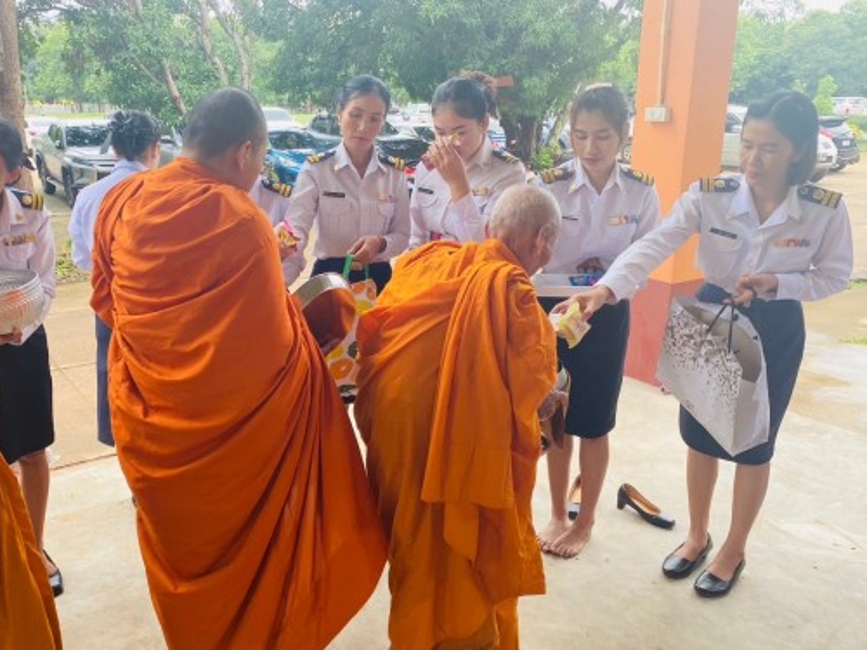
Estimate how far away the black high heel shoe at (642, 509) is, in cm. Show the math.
Edge pixels: (616, 493), (675, 522)
Real size parallel to the image plane ≈ 25.5 cm
Apparent size = √((675 − 616)² + (522 − 493)²) = 66 px
Focal length ≈ 780 px
Distance from the camera = focal length × real size ÷ apparent size = 780 × 25.5 ÷ 66 = 301.4 cm
